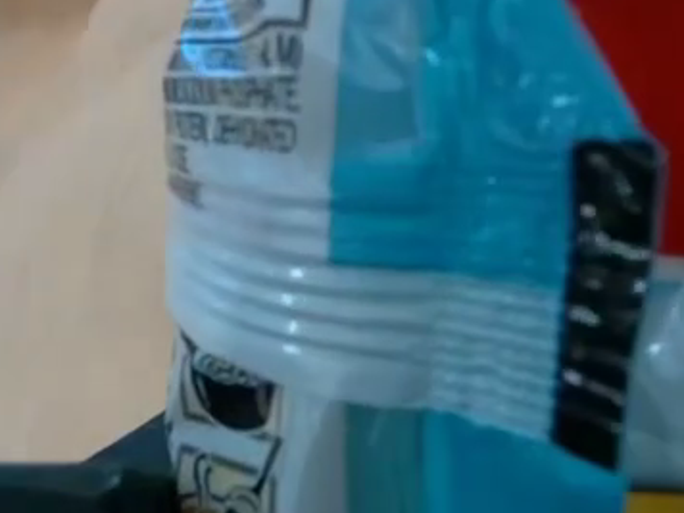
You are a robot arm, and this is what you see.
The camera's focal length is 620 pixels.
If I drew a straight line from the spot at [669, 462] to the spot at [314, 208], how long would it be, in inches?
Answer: roughly 1.4 in
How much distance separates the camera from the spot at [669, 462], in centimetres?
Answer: roughly 4.9 cm
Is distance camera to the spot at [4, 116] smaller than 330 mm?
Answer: yes
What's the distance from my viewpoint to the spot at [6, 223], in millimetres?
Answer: roughly 231 mm
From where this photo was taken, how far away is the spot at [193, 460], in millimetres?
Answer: roughly 60 mm
